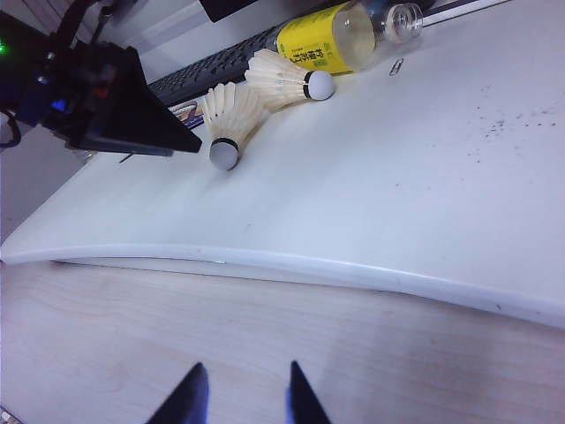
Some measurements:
- What distance is the spot at <410, 201> from the camera at?
- Measured from the camera, the spot at <410, 201> is 0.230 metres away.
- Pick the nearer of the spot at <148, 127> and the spot at <190, 65>.
- Weighing the spot at <148, 127> against the spot at <190, 65> for camera distance, the nearer is the spot at <148, 127>.
- Is the spot at <64, 308> nearer the camera than the spot at <212, 152>, or is it the reverse?
- In the depth comparison of the spot at <64, 308> and the spot at <212, 152>, the closer one is the spot at <212, 152>.
- For this image, determine the depth of the spot at <424, 184>.
- The distance between the lens and the spot at <424, 184> is 0.235 metres.
